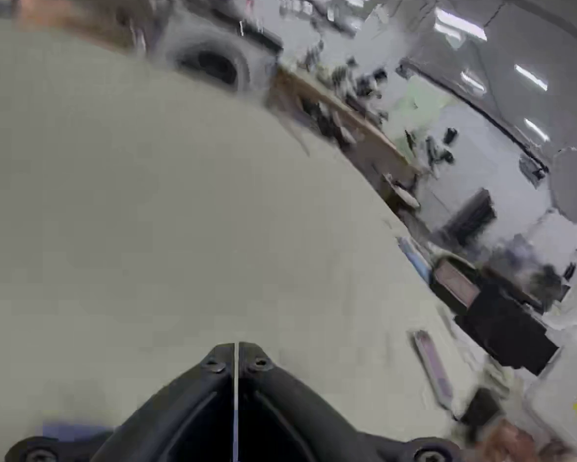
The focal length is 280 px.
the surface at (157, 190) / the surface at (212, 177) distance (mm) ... 121
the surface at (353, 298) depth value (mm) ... 462
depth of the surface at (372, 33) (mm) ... 5493
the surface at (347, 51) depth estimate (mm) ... 5932
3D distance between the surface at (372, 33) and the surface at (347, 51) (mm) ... 799
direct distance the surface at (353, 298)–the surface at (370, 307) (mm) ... 46
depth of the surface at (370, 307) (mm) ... 479
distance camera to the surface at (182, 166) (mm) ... 410
